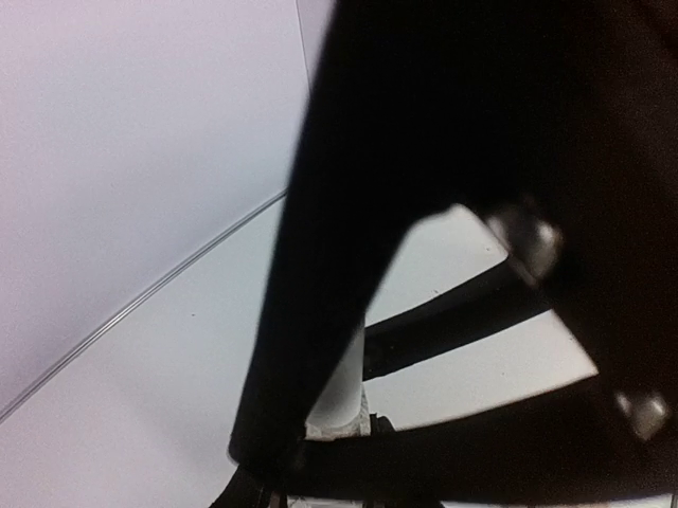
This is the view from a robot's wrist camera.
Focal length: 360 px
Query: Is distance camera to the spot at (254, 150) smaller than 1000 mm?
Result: Yes.
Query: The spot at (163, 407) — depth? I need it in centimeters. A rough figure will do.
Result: Looks like 35 cm.
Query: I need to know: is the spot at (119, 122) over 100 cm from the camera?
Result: No.
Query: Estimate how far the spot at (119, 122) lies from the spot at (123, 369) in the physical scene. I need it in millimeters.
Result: ~347 mm
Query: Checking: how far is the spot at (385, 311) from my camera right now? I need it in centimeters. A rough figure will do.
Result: Close to 44 cm.
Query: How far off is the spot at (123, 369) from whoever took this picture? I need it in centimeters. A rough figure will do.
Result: Roughly 40 cm.
